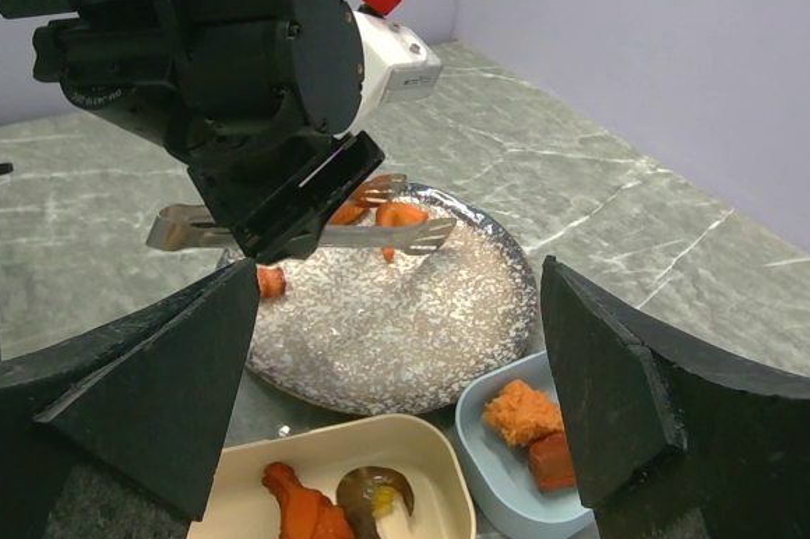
lateral correction for the food at pixel [363, 490]: 26 mm left
lateral correction for the round silvery speckled plate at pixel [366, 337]: 34 mm left
the round silvery speckled plate approach depth from the jaw tips: 118 mm
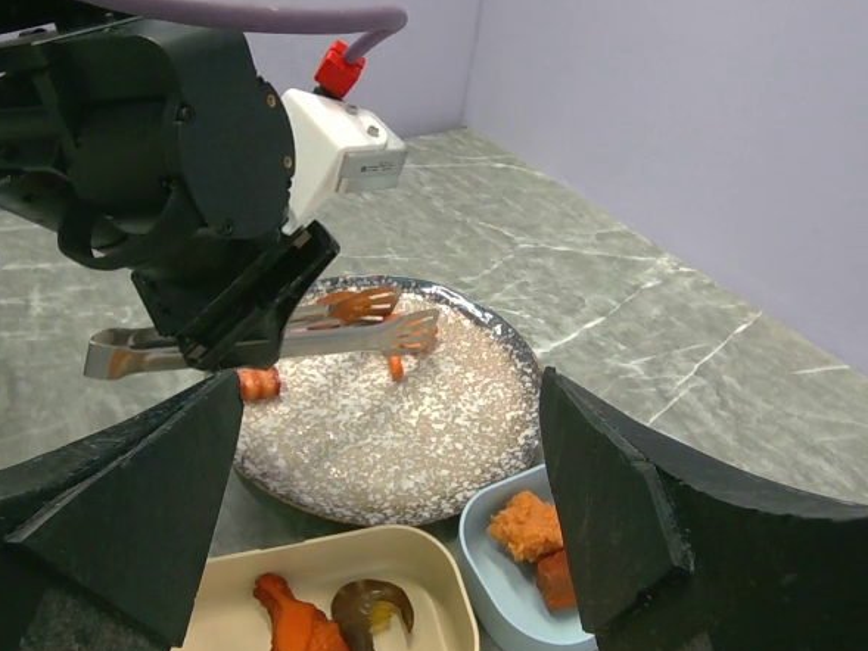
lateral correction for the round silvery speckled plate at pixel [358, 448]: 32 mm left
the round silvery speckled plate approach depth from the jaw tips: 116 mm
